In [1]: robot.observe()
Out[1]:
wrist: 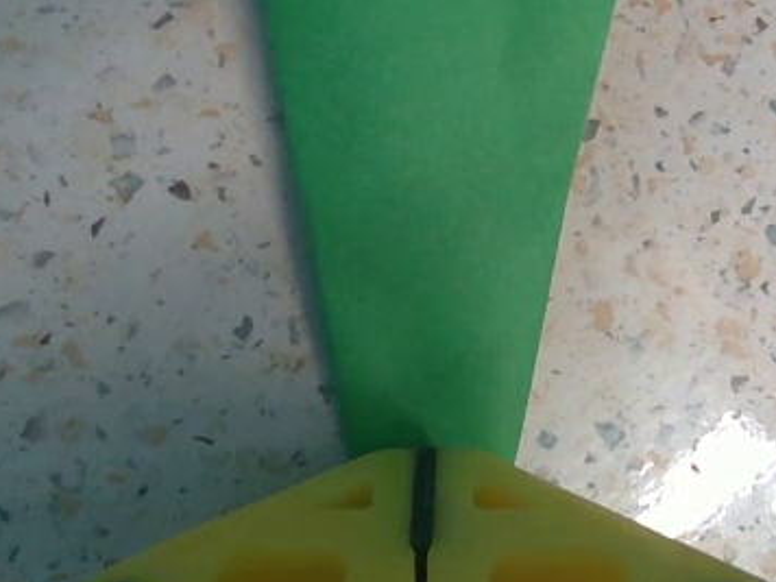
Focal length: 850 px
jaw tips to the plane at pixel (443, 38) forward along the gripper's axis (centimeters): 3
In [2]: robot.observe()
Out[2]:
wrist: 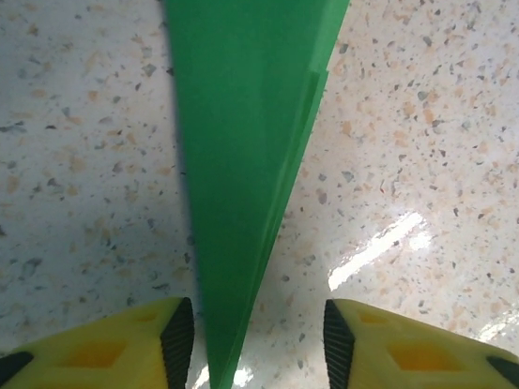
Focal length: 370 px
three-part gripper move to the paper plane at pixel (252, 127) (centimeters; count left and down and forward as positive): [0, -4, 3]
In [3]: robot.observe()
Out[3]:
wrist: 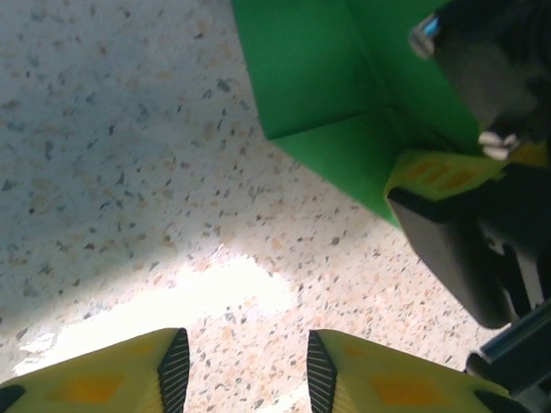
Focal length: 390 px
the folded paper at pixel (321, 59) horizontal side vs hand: right
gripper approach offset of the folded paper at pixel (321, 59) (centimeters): 8
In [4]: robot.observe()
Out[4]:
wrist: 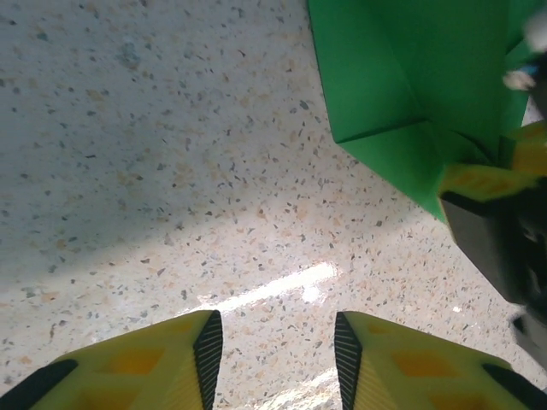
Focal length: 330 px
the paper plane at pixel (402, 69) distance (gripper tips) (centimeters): 14
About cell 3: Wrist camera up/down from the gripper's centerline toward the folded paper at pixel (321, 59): up
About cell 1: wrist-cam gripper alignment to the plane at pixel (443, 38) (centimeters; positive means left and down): [0, -4]
